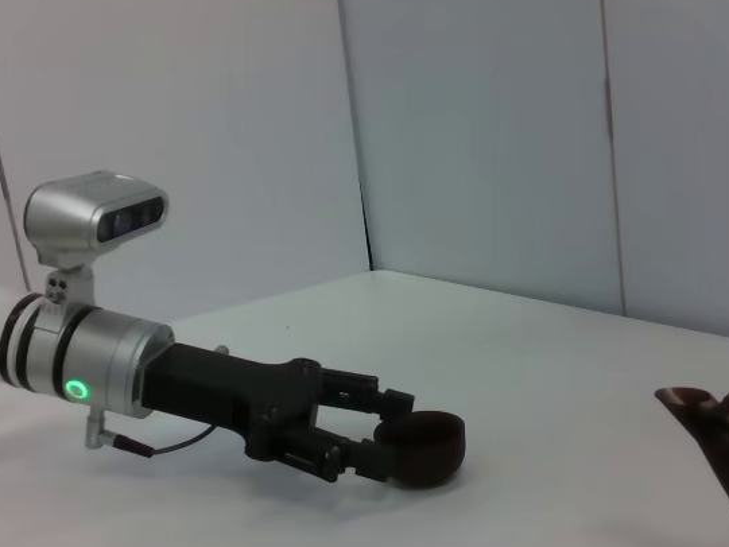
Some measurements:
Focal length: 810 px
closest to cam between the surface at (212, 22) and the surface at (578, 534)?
surface at (578, 534)
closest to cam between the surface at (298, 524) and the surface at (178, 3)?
surface at (298, 524)
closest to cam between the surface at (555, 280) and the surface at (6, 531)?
surface at (6, 531)
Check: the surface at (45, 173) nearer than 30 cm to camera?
no
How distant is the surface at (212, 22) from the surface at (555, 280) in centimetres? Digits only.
45.5
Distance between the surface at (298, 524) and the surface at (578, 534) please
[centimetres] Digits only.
14.4
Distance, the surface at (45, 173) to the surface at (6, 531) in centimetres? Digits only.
44.3
